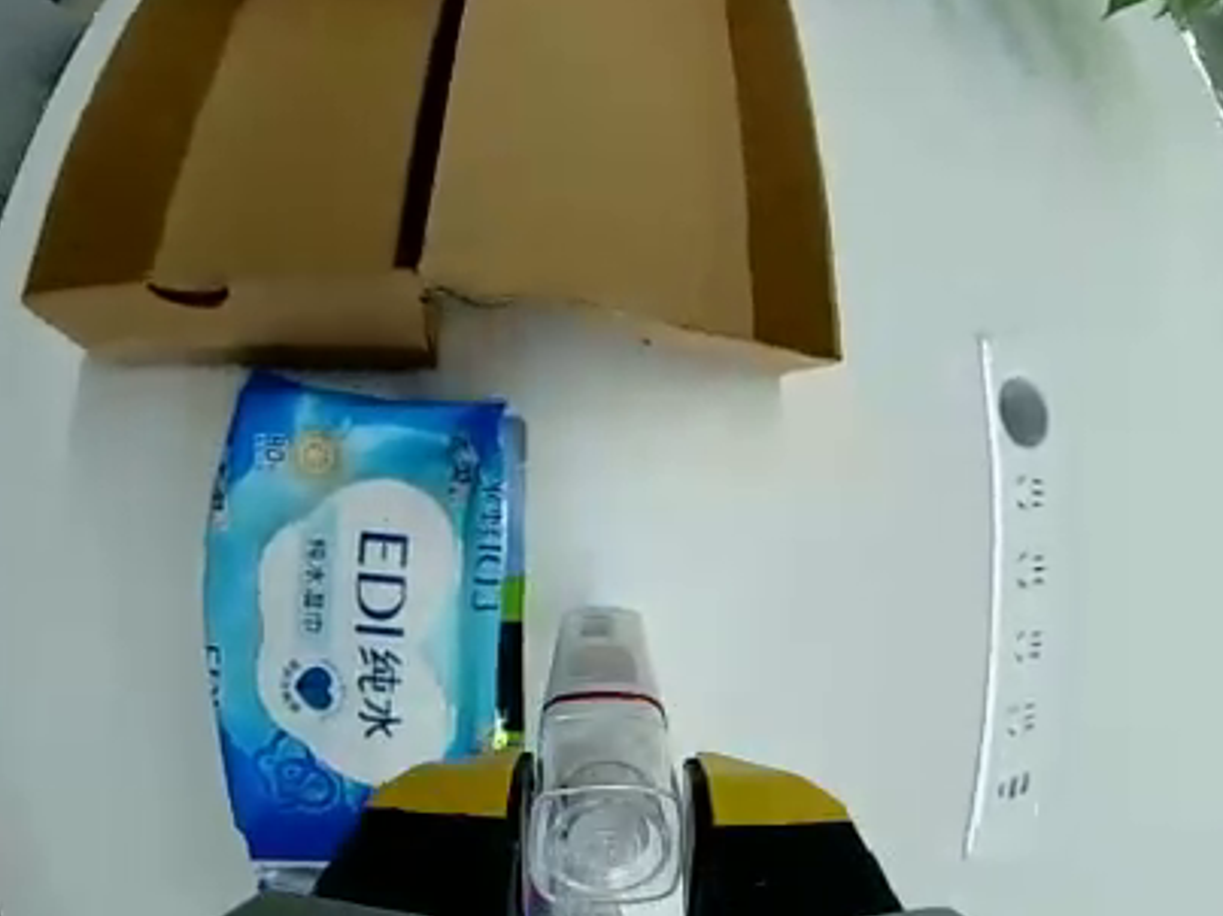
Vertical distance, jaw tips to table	12.8 centimeters.
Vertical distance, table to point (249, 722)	3.5 centimeters.
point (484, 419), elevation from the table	3.5 centimeters.
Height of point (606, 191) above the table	5.2 centimeters.
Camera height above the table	25.8 centimeters.
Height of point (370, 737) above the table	3.6 centimeters.
